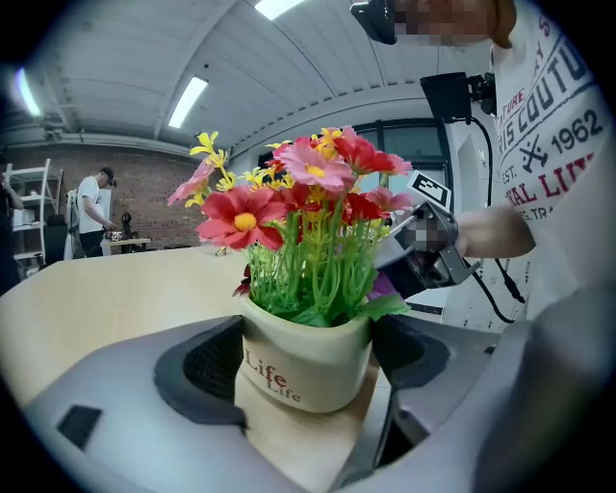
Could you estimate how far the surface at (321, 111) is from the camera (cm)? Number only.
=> 178.9
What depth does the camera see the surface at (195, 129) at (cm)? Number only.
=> 204.9
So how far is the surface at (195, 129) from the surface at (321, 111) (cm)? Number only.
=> 256.3
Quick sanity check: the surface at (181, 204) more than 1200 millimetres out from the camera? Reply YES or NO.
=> YES.
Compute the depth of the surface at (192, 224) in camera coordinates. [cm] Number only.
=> 296.4
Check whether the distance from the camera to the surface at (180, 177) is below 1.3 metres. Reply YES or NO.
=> NO.
